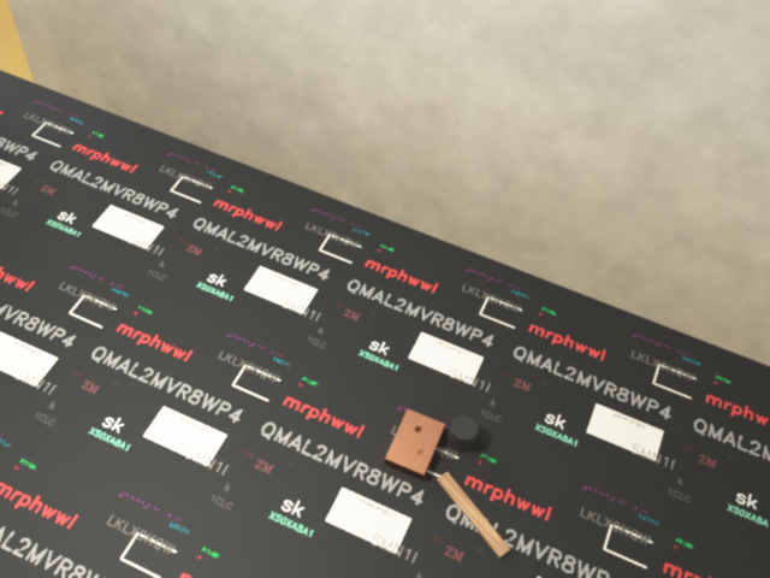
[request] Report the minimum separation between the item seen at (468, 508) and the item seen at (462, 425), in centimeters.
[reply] Around 2.7 cm
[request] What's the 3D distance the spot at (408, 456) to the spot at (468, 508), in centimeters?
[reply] Around 7.6 cm
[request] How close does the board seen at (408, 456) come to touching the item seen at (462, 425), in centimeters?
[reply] Around 0.5 cm
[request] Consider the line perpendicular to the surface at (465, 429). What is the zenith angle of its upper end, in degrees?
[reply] Around 0 degrees
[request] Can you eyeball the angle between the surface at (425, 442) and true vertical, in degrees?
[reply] Around 90 degrees
